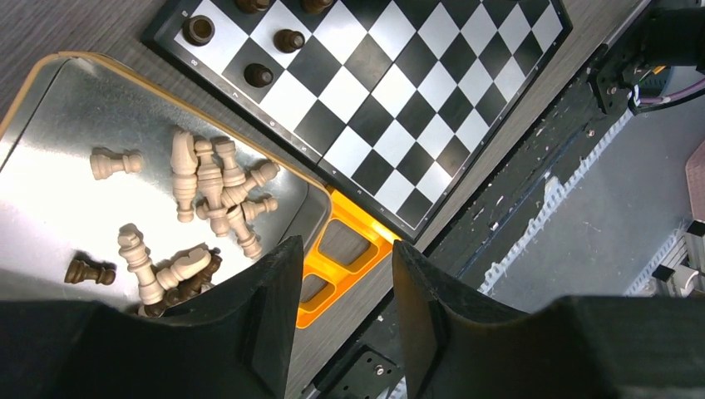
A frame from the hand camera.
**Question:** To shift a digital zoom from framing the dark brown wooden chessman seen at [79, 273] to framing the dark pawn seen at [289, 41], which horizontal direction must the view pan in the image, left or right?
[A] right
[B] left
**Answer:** [A]

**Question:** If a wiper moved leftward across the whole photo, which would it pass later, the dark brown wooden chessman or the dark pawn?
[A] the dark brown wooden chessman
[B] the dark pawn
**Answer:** [A]

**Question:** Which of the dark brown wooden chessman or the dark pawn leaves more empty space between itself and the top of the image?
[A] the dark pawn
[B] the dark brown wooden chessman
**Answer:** [B]

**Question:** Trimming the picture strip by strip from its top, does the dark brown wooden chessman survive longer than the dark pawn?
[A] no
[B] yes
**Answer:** [B]

